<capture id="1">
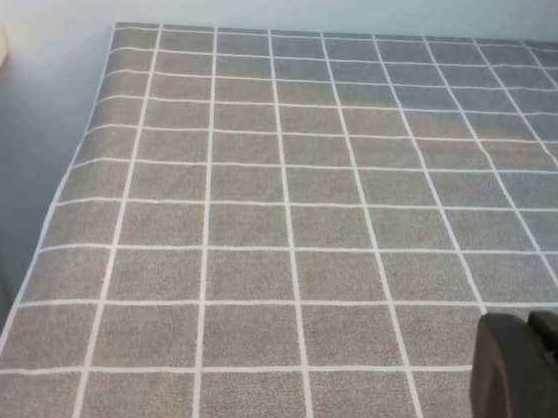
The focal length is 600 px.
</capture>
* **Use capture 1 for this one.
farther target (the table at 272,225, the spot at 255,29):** the spot at 255,29
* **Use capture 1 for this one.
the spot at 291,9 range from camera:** 57.7 centimetres
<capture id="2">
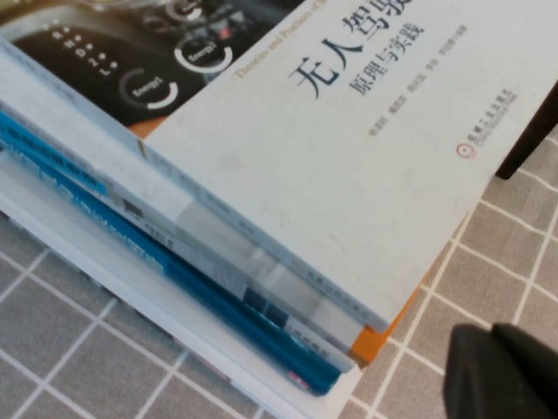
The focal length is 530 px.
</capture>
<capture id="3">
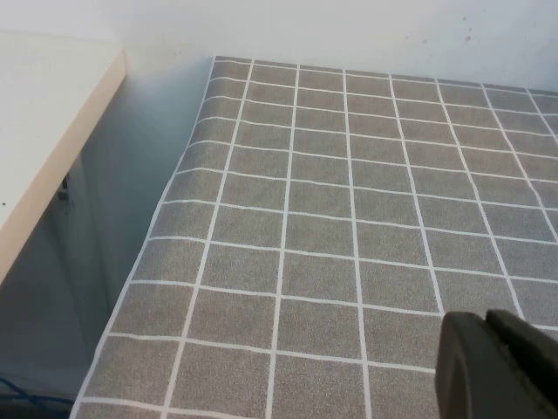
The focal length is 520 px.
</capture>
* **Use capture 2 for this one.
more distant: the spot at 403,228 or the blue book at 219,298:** the blue book at 219,298
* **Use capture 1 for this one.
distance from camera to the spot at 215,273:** 33.9 centimetres
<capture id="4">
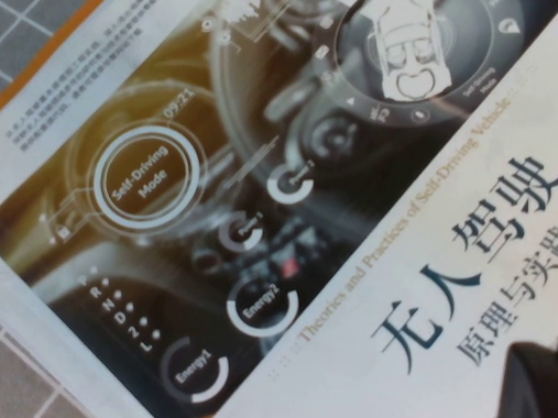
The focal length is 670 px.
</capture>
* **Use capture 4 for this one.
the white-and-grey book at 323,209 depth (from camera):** 21.3 centimetres
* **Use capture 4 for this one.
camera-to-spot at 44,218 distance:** 23.4 centimetres
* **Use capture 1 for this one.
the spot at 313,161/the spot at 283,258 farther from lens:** the spot at 313,161
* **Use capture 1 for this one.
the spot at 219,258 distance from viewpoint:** 34.8 centimetres
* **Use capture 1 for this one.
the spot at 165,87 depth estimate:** 49.1 centimetres
